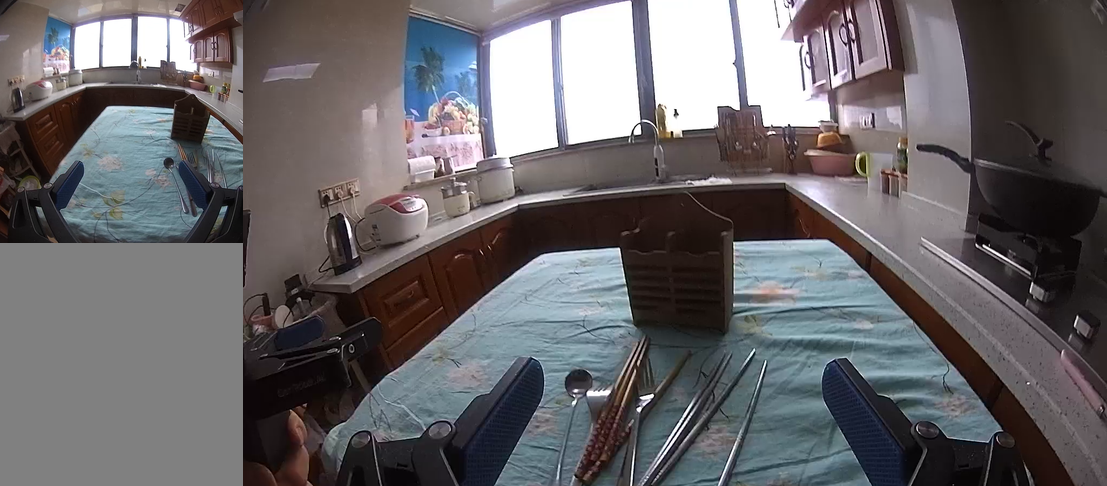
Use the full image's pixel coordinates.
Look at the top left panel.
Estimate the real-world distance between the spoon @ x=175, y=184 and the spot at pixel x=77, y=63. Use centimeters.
around 227.7 cm

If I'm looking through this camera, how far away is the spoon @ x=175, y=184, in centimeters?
around 22.3 cm

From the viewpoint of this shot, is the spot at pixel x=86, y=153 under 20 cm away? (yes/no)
no

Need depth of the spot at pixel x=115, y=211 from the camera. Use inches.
around 6.9 in

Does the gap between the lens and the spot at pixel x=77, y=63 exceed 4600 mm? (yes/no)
no

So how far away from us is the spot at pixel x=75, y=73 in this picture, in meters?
around 1.593 m

